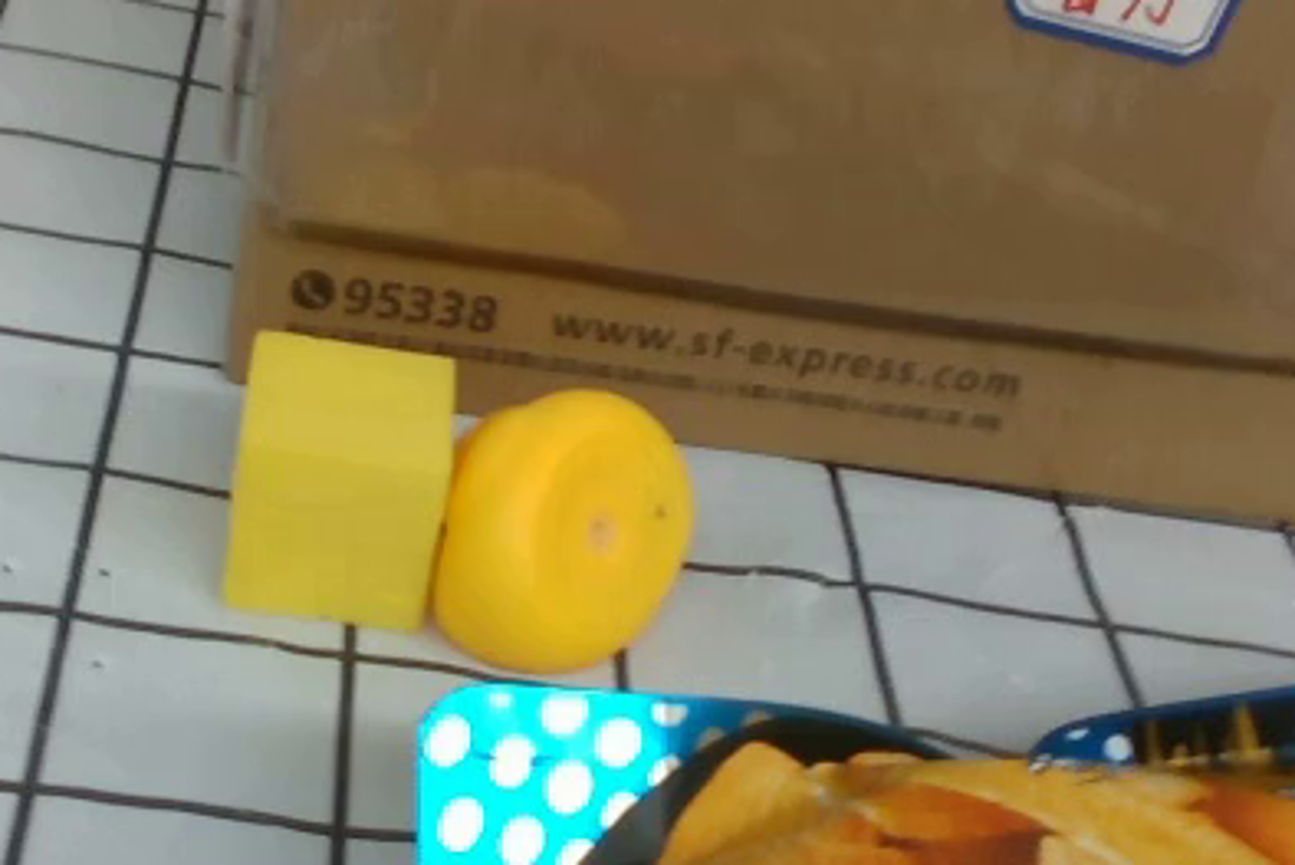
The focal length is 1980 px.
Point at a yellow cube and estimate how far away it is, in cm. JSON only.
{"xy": [350, 429], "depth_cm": 33.4}
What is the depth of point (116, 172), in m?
0.46
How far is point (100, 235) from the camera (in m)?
0.43
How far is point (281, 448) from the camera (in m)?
0.33
